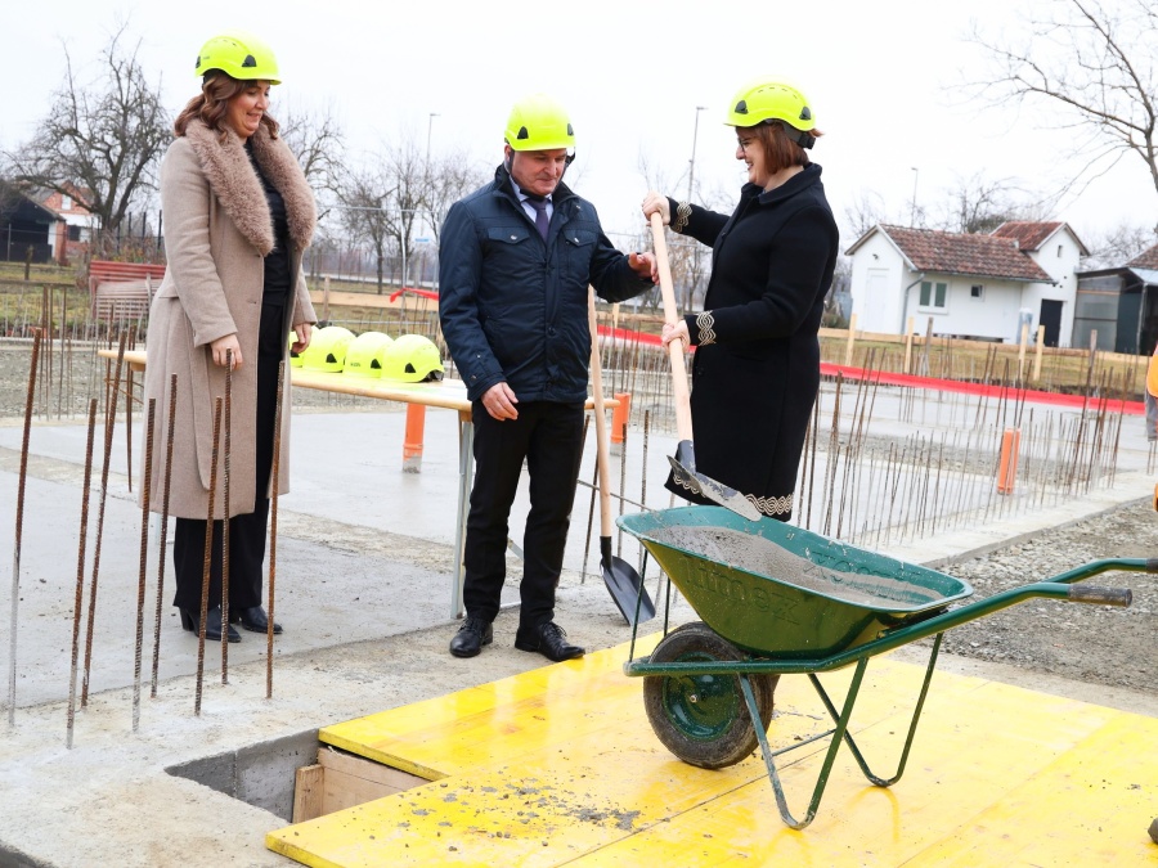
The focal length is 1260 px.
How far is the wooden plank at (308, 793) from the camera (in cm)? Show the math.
Opposite edges: (310, 764), (307, 820)
Physical size: about 13.7 cm
Size in the image = sqrt((310 - 307)^2 + (820 - 764)^2) = 56 px
Distance = focal length * physical size / size in the image = 1260 * 13.7 / 56 = 308.2 cm
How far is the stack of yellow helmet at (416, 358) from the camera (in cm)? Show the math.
Opposite edges: (381, 367), (443, 367)
Physical size: about 29.2 cm
Size in the image = 443 - 381 = 62 px
Distance = focal length * physical size / size in the image = 1260 * 29.2 / 62 = 593.4 cm
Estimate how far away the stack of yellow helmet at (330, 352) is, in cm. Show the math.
Opposite edges: (335, 326), (319, 371)
Physical size: about 24.1 cm
Size in the image = sqrt((335 - 319)^2 + (371 - 326)^2) = 48 px
Distance = focal length * physical size / size in the image = 1260 * 24.1 / 48 = 632.6 cm
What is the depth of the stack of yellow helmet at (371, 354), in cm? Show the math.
Opposite edges: (374, 331), (359, 375)
Physical size: about 22.5 cm
Size in the image = sqrt((374 - 359)^2 + (375 - 331)^2) = 46 px
Distance = focal length * physical size / size in the image = 1260 * 22.5 / 46 = 616.3 cm
